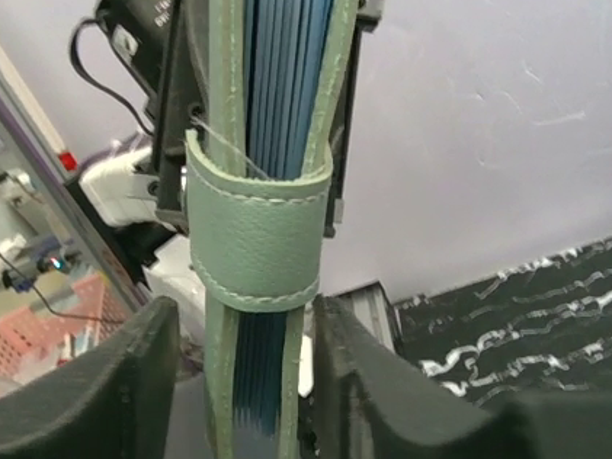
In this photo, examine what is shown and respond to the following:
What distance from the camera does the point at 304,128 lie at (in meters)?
0.100

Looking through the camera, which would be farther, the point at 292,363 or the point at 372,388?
the point at 292,363

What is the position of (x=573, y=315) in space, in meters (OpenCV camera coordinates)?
(0.281, 0.091, 0.676)

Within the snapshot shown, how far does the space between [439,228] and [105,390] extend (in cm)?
74.3

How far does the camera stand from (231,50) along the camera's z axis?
93 millimetres

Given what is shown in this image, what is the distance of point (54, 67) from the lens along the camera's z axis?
0.693 m

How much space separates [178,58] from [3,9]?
1.781 ft

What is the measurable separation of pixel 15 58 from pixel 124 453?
703mm

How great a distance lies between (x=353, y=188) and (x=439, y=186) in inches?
4.08

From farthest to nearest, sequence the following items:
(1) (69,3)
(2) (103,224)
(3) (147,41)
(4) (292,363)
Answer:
(1) (69,3), (2) (103,224), (3) (147,41), (4) (292,363)

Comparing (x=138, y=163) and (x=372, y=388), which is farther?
(x=138, y=163)

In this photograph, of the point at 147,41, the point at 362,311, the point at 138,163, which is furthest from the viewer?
the point at 362,311

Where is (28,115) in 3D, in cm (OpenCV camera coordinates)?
(-31.4, -12.9, 69.7)

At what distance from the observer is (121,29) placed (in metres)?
0.299

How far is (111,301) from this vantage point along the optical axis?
91.5 cm

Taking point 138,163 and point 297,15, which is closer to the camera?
point 297,15

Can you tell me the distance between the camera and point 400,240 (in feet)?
2.659

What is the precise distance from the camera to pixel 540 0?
66.6cm

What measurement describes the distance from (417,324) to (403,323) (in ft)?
0.065

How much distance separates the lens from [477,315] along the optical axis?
733 millimetres

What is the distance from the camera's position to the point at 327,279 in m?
0.841

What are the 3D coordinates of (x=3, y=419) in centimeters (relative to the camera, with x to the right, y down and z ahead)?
(-3.6, 2.3, 7.3)

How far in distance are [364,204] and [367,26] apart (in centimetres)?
53.9
